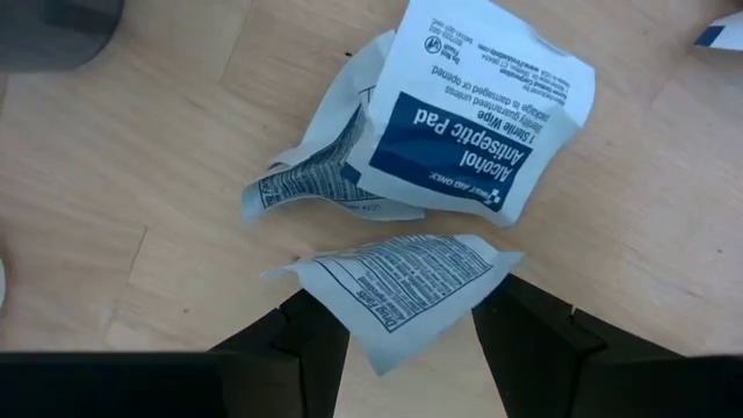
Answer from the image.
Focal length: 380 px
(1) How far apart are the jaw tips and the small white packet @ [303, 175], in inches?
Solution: 1.6 in
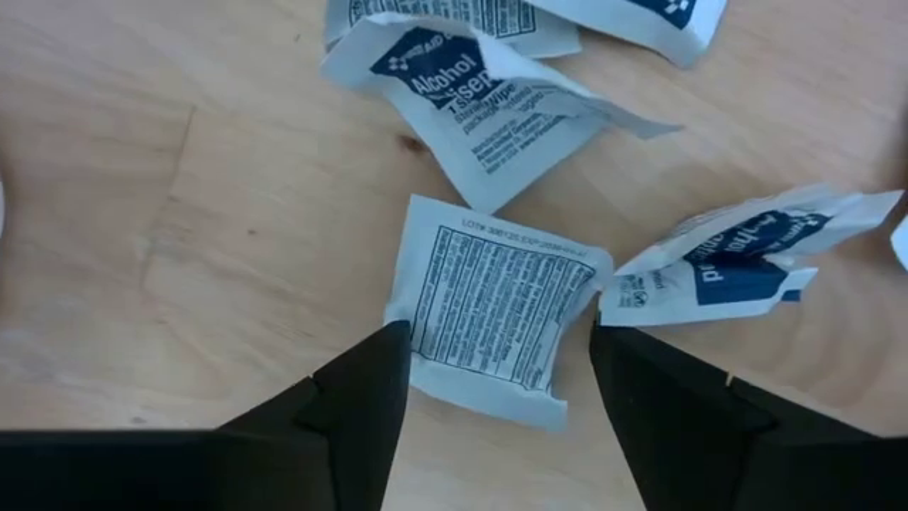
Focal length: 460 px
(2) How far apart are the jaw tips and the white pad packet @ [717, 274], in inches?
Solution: 1.9 in
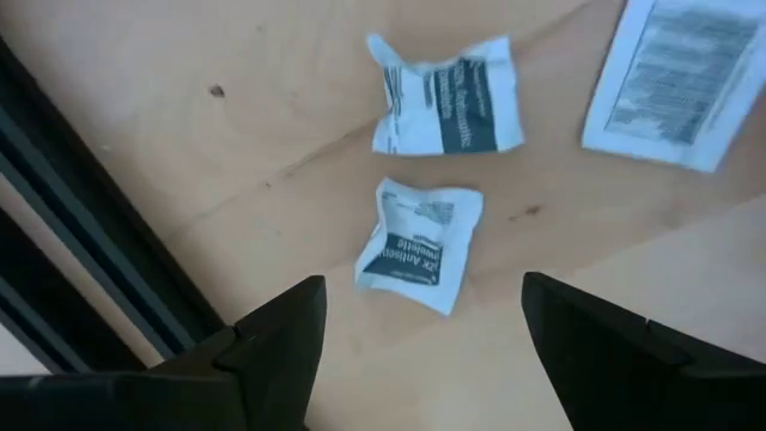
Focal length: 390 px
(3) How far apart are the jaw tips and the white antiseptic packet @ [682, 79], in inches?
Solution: 4.5 in
